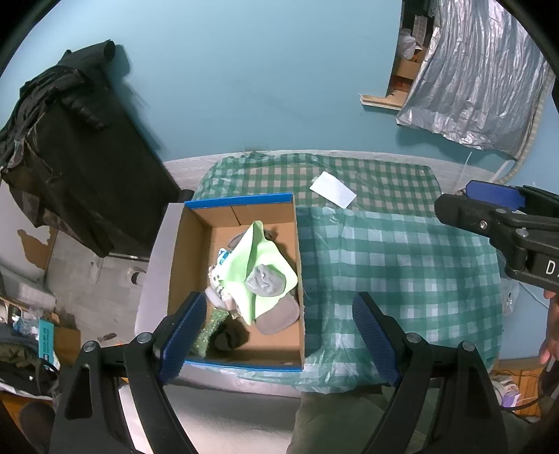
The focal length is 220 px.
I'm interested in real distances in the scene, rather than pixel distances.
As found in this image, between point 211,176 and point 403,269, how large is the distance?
92.0 cm

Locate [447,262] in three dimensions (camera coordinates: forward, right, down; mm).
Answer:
(408, 420, 68)

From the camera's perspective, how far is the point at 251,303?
363 millimetres

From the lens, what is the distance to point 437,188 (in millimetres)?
843

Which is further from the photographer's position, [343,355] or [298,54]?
[298,54]

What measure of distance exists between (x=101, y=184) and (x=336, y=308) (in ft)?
2.941

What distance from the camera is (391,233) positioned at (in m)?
0.456

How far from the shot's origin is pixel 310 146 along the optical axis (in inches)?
36.99

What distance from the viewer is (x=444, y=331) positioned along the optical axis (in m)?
0.339

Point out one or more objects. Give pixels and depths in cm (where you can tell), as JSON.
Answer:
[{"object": "white card", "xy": [332, 188], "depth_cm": 90.2}, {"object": "sparkly green sponge", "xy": [209, 330], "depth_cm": 33.3}, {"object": "cardboard box", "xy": [297, 265]}, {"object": "grey balled sock", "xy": [267, 281], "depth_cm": 34.8}, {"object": "light green cloth", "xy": [258, 265], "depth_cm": 37.0}]

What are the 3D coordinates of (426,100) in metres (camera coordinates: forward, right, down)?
(0.563, 0.578, -0.526)

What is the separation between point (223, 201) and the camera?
0.405 meters

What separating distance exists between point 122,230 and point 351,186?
1.044 meters

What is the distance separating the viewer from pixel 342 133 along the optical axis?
33.57 inches

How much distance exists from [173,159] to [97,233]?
0.568 metres

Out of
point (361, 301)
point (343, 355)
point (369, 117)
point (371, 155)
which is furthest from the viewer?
point (371, 155)

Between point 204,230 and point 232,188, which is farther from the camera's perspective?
point 232,188

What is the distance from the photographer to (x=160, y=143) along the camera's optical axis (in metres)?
0.906
